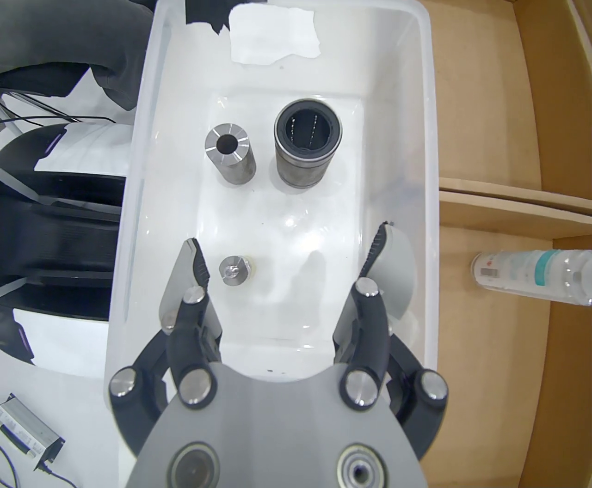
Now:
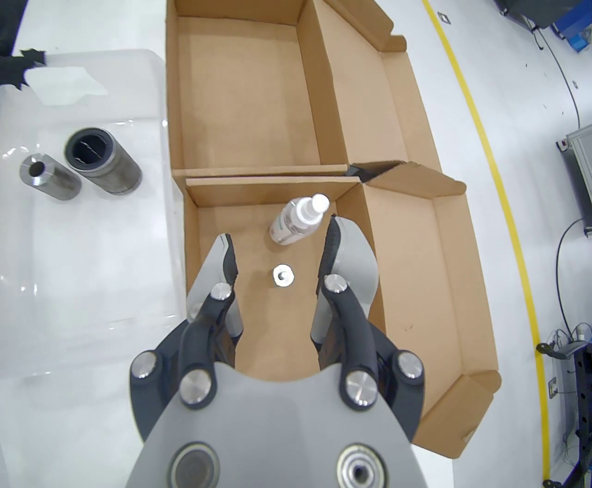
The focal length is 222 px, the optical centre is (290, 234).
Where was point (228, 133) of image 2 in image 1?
hidden
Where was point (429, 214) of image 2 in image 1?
out of view
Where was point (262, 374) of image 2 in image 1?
hidden
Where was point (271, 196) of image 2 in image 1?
[495, 224]
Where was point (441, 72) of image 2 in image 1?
out of view
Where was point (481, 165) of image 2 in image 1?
out of view
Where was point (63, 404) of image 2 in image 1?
hidden
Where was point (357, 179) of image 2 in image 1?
out of view
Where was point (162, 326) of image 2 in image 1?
[323, 357]
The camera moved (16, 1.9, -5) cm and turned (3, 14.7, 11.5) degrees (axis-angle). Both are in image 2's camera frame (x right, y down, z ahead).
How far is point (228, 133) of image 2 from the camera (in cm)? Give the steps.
Match in image 1: hidden, so can't triangulate
Estimated depth ≈ 32.2 cm
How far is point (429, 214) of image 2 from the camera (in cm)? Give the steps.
Match in image 1: out of view, so can't triangulate
Estimated depth ≈ 38.1 cm
